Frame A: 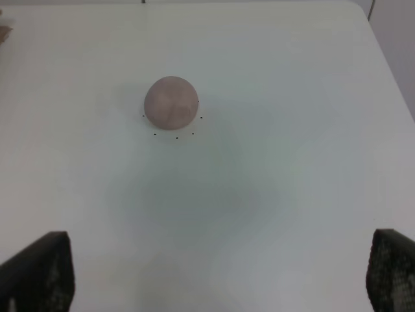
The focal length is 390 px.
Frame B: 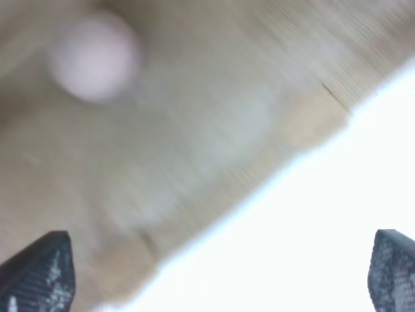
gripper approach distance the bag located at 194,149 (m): 0.199
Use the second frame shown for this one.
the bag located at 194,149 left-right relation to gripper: left
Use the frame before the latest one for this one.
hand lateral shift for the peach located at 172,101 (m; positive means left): 0.043
